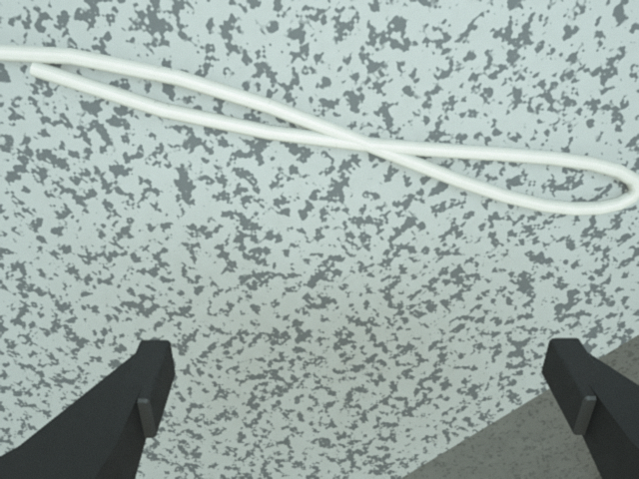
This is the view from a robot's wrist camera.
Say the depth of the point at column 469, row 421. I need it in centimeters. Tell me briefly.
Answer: Estimated at 27.9 cm.
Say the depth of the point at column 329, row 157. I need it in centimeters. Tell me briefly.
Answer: Estimated at 20.5 cm.
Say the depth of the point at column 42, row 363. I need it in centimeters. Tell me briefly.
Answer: Estimated at 25.3 cm.
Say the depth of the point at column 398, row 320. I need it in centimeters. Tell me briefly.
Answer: Estimated at 24.5 cm.
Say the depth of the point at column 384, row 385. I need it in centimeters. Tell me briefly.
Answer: Estimated at 26.5 cm.
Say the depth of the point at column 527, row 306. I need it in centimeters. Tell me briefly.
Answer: Estimated at 24.3 cm.
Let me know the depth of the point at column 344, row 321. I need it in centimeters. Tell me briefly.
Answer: About 24.5 cm.
